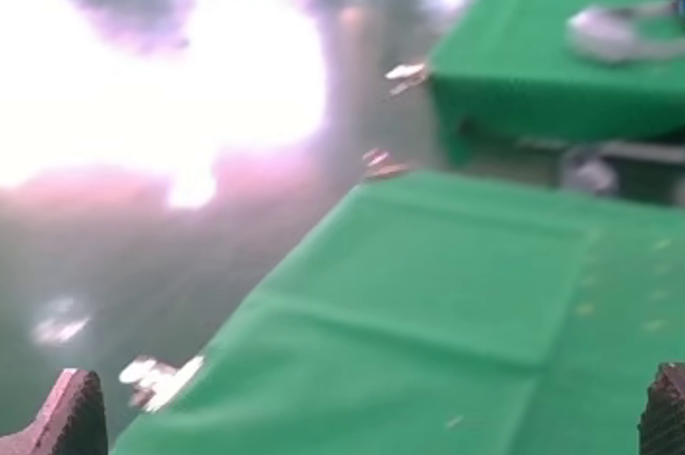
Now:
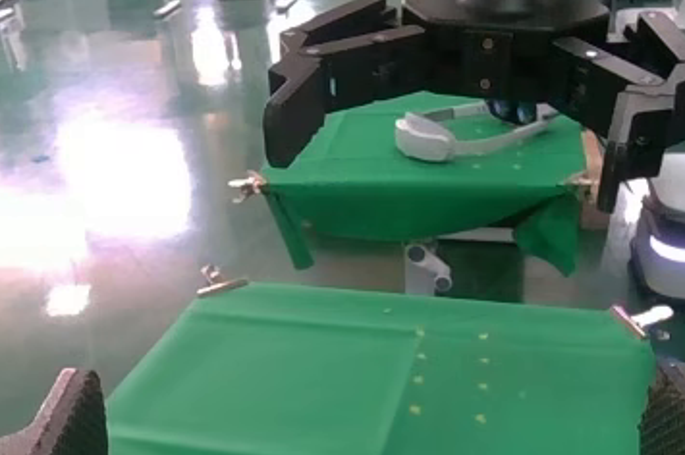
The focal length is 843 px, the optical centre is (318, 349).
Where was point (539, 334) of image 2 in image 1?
out of view
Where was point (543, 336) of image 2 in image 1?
out of view
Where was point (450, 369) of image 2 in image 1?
[623, 273]
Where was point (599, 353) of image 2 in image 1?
out of view
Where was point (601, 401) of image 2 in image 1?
out of view
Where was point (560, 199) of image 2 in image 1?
out of view
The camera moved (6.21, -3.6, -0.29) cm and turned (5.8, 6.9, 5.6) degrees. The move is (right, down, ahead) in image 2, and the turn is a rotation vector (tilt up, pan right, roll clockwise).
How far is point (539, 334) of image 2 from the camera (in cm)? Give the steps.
Same point in image 1: out of view, so can't triangulate
Estimated depth ≈ 95.0 cm
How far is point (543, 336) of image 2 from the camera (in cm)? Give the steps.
Same point in image 1: out of view, so can't triangulate
Estimated depth ≈ 94.5 cm
